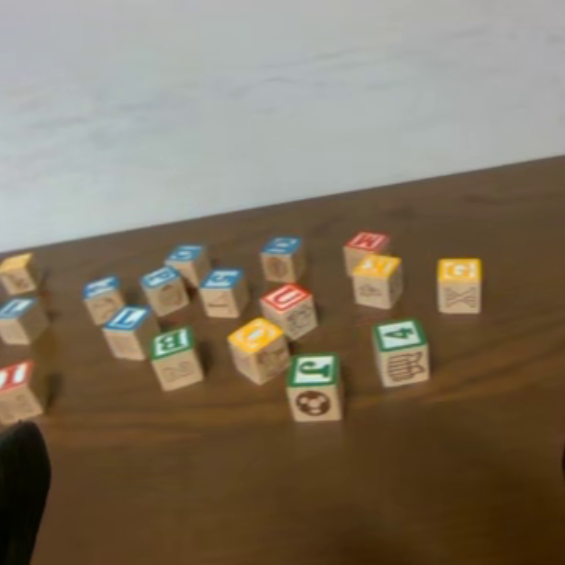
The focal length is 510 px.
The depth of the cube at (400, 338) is 32.8 cm.
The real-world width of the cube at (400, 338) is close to 3.2 cm.
